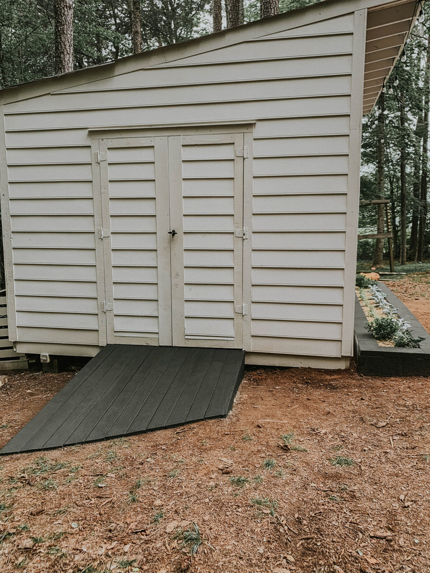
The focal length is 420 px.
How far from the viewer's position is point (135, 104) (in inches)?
173

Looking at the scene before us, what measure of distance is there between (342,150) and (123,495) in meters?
3.46

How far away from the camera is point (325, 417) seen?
134 inches

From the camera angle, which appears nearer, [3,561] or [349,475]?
[3,561]

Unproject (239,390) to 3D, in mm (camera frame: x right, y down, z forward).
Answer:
(237, 1003, 4050)

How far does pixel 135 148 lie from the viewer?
14.7 feet

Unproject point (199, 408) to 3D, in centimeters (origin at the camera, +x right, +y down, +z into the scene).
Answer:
(-13, 101, 347)

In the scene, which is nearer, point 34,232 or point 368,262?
point 34,232

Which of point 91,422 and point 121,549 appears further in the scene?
point 91,422

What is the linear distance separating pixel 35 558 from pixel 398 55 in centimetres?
561

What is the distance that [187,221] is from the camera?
175 inches

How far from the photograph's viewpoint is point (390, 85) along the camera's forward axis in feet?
40.6

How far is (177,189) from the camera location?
4.41m

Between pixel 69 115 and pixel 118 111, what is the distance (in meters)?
0.56

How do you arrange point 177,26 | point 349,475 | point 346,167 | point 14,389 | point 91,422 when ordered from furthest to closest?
point 177,26 > point 14,389 > point 346,167 > point 91,422 > point 349,475

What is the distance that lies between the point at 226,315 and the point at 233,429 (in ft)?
4.82

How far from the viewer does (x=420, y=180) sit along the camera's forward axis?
1566cm

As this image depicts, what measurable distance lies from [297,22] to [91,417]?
4.02 meters

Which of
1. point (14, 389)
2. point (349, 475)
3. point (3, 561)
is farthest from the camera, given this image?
point (14, 389)

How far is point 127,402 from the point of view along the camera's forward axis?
3641mm

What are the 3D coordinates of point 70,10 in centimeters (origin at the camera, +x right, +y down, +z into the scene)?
(-255, -490, 748)

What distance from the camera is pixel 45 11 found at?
12.0 metres

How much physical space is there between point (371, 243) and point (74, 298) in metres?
16.3
